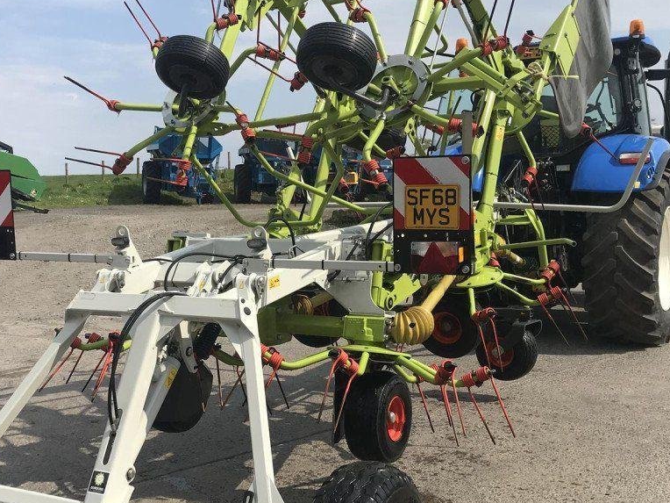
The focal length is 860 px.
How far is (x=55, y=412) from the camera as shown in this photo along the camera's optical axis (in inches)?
207

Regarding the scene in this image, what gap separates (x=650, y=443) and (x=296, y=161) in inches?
93.4

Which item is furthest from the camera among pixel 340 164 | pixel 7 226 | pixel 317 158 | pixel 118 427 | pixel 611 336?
pixel 611 336

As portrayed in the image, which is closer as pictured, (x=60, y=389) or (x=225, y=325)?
(x=225, y=325)

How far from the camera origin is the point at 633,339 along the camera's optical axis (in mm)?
6789

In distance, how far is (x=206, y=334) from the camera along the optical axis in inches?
158

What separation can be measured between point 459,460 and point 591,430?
910mm

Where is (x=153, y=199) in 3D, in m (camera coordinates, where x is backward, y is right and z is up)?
(-21.50, -4.57, 1.30)

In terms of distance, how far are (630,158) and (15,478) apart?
5033 mm

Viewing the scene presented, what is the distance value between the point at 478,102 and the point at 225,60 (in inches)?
88.8

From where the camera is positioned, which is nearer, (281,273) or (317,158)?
(281,273)

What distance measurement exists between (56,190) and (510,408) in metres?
21.8

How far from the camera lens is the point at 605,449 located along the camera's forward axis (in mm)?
4479

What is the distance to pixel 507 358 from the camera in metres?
5.02

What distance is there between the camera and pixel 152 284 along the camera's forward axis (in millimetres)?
3544

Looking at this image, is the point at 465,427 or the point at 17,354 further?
the point at 17,354

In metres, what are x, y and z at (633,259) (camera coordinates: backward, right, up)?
(-6.46, 2.20, -0.06)

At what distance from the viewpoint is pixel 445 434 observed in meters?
4.84

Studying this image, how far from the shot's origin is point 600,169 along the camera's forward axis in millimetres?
6792

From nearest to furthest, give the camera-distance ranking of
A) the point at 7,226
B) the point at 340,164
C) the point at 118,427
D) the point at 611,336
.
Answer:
the point at 118,427 < the point at 7,226 < the point at 340,164 < the point at 611,336

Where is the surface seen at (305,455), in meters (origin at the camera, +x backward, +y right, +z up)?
(-4.43, -0.15, -1.06)

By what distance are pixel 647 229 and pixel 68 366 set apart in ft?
15.1

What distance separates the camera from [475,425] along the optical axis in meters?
5.02
